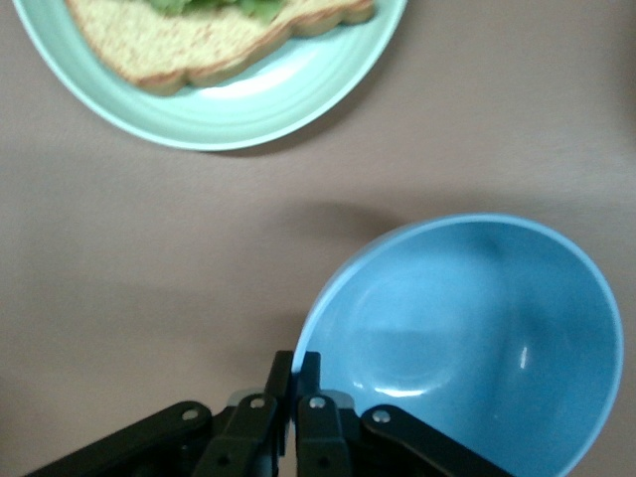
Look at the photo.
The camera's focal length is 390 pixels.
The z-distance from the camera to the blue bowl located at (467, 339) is 19 centimetres.
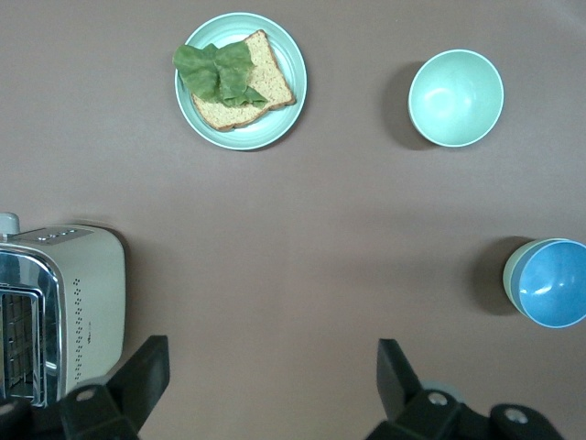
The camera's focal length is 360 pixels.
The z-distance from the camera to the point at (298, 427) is 64 centimetres.
